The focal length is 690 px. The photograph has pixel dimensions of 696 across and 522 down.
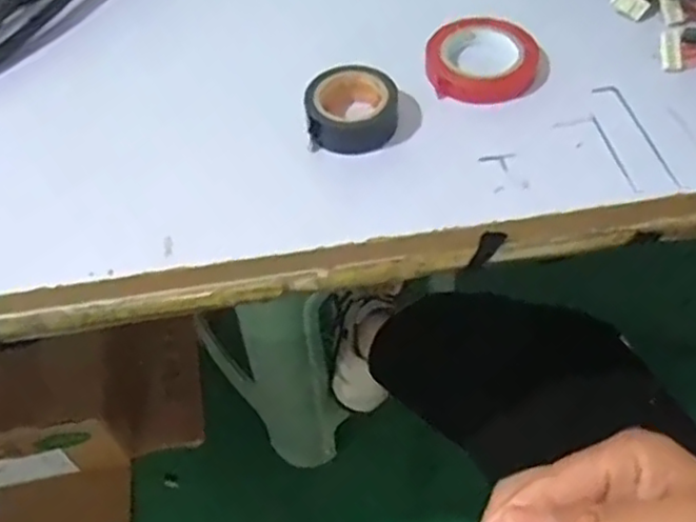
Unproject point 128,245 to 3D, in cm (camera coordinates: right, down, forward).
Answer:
(-15.6, -1.1, 49.2)

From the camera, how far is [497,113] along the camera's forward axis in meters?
0.36

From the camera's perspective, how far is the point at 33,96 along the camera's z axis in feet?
1.54

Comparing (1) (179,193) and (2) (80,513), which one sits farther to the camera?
(2) (80,513)

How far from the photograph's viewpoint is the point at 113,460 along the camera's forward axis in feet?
3.42

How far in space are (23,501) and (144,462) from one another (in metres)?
0.18

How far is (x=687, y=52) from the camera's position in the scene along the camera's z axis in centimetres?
36.3

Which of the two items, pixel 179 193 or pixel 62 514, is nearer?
pixel 179 193

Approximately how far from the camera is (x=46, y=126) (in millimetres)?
472

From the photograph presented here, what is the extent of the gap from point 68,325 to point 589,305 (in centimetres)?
91.7

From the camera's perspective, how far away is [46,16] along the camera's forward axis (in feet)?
1.38

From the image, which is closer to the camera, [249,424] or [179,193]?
[179,193]

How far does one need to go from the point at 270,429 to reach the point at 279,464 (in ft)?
0.18

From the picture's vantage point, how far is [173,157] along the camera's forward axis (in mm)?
494

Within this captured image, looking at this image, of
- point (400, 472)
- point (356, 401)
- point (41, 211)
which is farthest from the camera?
point (400, 472)

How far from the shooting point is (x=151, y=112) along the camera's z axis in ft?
1.60

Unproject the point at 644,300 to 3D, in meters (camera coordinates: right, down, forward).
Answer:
(0.442, 0.059, 1.031)

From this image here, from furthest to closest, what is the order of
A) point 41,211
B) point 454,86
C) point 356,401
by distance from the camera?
point 356,401 > point 41,211 > point 454,86

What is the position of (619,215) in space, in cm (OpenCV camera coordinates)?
(12.7, -2.1, 32.5)

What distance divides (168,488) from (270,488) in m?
0.16

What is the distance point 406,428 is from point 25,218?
0.66 metres

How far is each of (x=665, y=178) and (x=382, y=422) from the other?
2.412ft

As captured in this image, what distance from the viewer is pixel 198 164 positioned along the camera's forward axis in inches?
19.57
